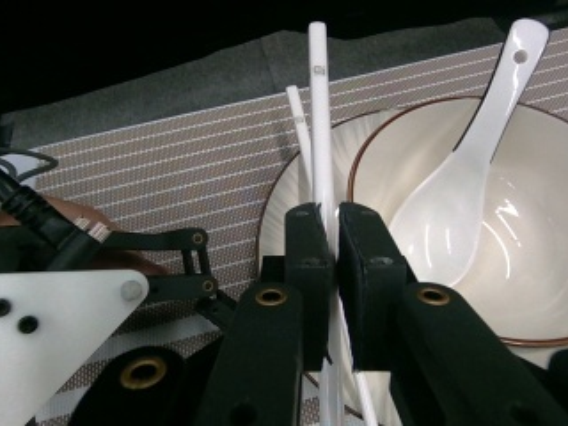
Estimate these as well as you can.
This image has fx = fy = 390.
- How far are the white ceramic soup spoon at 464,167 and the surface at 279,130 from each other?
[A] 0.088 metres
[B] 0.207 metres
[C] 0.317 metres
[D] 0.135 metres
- [D]
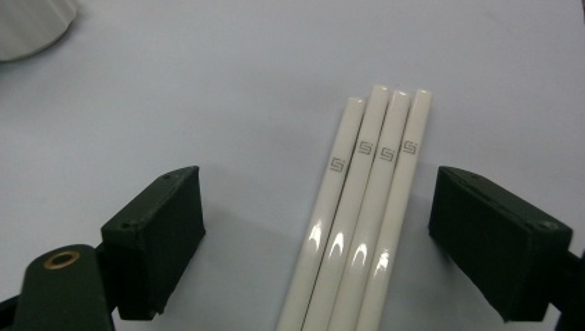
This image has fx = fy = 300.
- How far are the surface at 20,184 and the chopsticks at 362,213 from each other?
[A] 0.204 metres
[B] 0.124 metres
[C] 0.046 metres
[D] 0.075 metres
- [B]
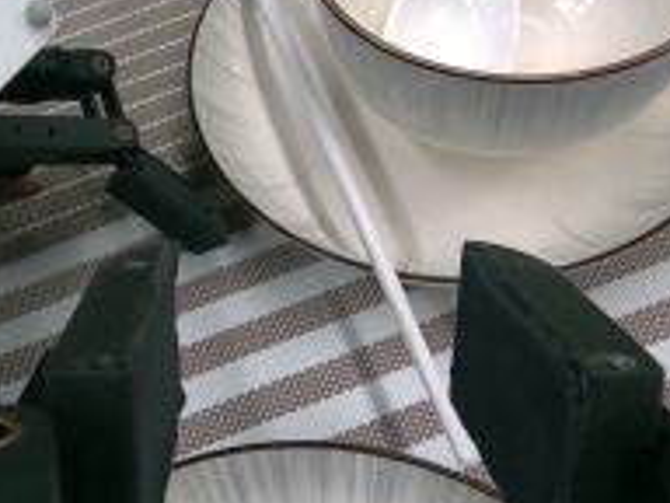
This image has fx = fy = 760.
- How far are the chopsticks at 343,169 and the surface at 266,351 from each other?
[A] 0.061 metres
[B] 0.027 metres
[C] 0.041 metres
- [A]
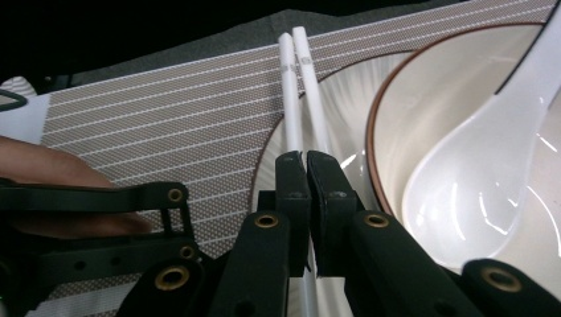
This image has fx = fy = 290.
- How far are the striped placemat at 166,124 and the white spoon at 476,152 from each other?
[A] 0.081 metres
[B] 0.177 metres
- [B]
